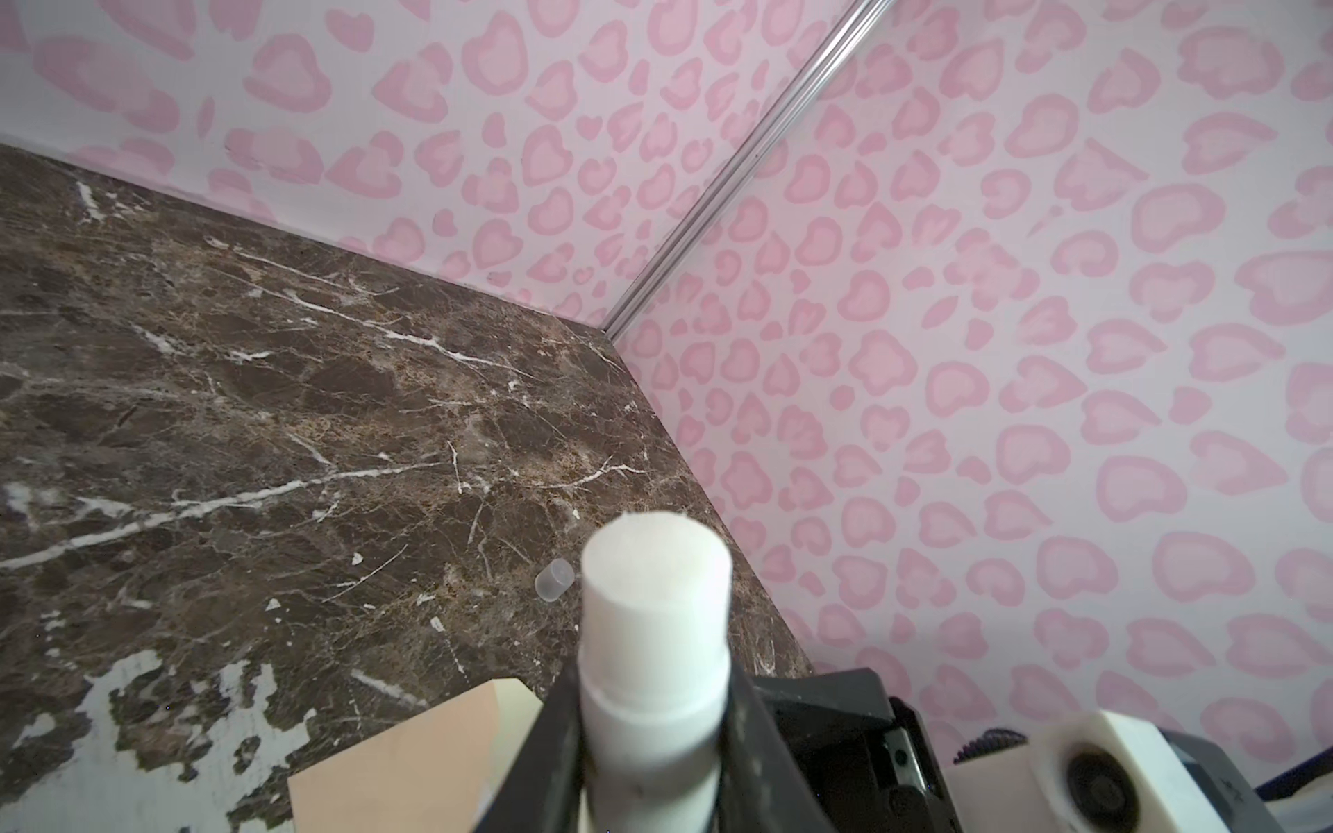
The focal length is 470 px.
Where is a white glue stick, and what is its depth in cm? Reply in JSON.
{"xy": [655, 657], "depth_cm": 6.5}
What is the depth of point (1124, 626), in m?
0.517
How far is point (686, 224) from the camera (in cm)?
82.0
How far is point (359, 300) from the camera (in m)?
0.475
